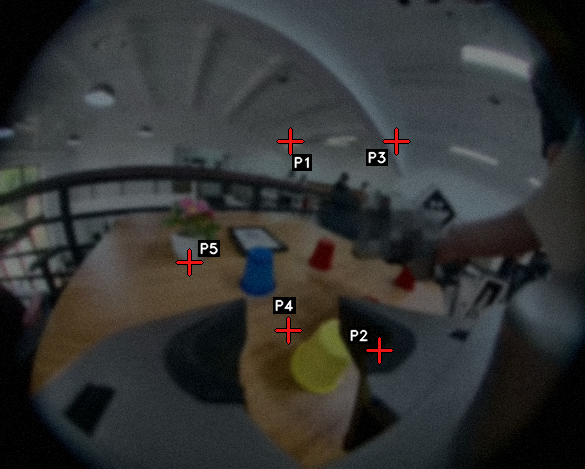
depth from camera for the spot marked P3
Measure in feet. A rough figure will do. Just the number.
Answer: 7
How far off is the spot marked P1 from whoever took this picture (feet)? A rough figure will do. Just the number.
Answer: 17
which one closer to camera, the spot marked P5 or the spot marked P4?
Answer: spot marked P4
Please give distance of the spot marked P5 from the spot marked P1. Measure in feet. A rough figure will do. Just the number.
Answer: 21
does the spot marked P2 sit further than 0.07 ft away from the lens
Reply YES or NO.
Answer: YES
